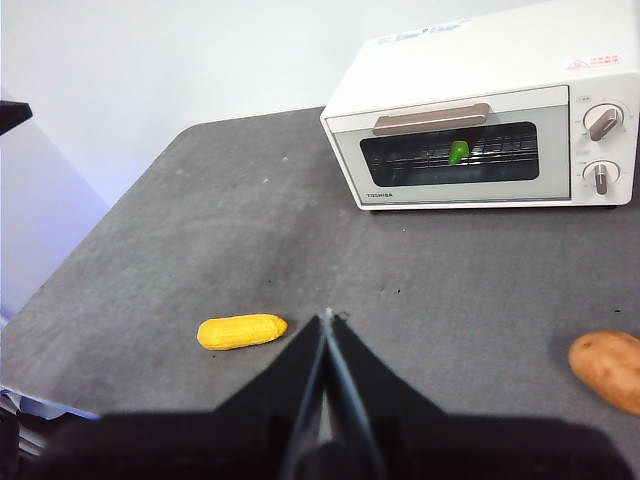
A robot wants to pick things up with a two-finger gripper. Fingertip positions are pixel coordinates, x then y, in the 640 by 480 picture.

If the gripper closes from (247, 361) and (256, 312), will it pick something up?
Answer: Yes

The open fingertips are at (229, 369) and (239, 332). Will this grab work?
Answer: No

